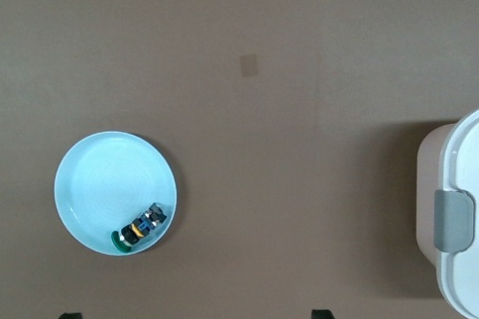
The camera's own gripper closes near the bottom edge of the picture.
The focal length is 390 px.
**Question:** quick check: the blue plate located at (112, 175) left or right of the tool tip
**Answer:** Left.

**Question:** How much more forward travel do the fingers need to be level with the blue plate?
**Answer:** Approximately 41.5 centimetres.

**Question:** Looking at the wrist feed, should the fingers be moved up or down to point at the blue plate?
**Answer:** Up.

